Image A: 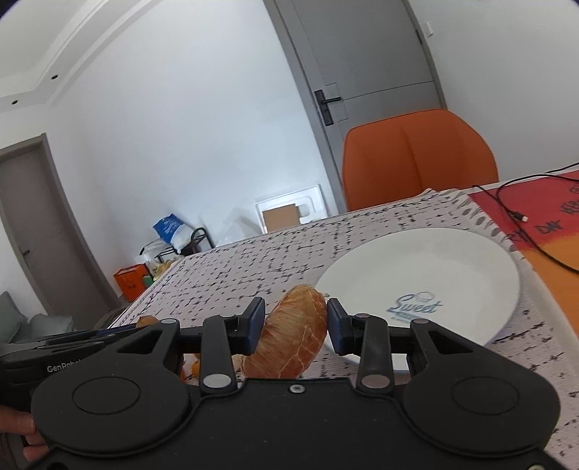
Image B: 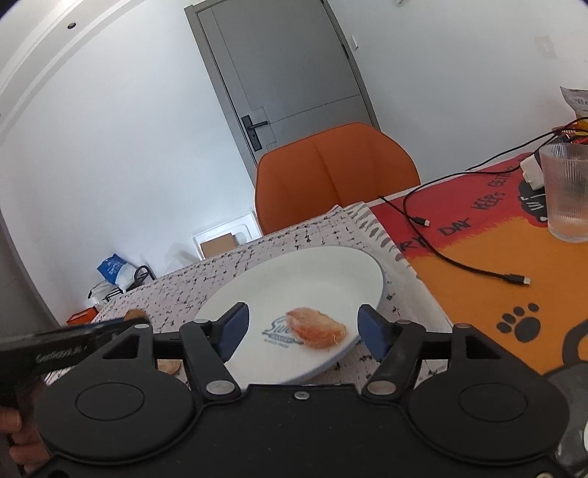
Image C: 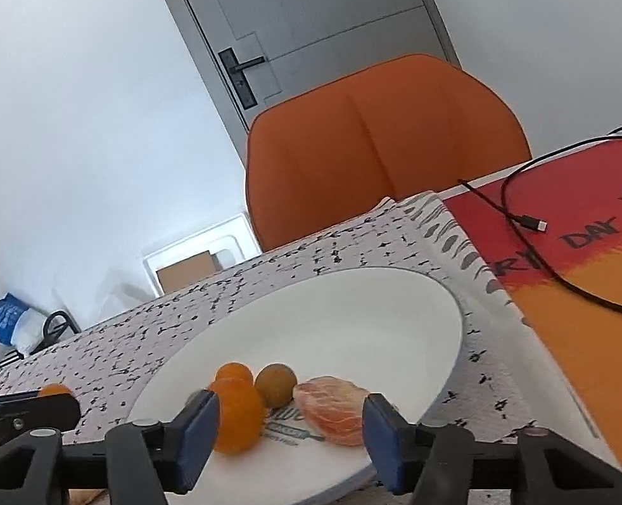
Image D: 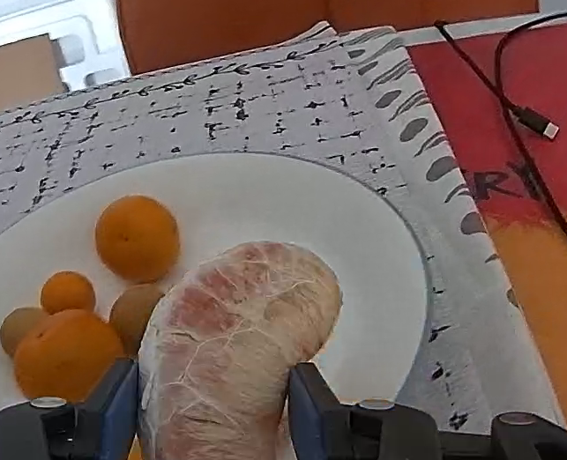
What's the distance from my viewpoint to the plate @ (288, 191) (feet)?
1.0 ft

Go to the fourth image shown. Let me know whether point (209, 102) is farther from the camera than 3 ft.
no

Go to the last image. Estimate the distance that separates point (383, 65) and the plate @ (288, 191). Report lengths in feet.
0.6 ft

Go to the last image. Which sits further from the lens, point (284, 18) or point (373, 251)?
point (284, 18)

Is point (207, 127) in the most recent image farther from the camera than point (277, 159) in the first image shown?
no

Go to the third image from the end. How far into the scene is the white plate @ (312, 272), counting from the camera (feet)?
1.0 ft

